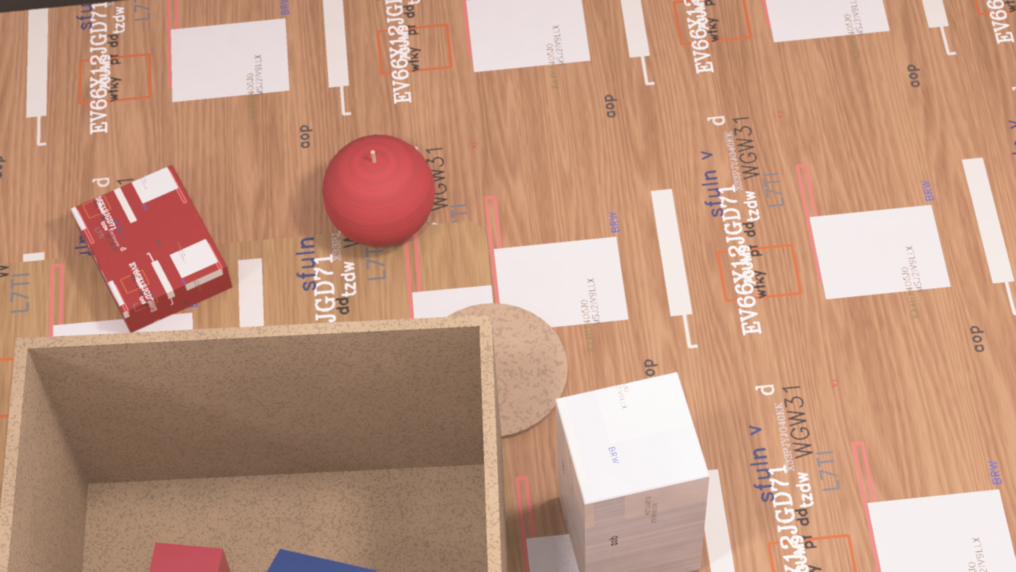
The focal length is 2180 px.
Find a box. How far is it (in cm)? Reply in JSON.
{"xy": [152, 248], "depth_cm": 139.0}
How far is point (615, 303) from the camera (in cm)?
139.0
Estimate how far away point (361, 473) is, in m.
1.329
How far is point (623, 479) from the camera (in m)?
1.186
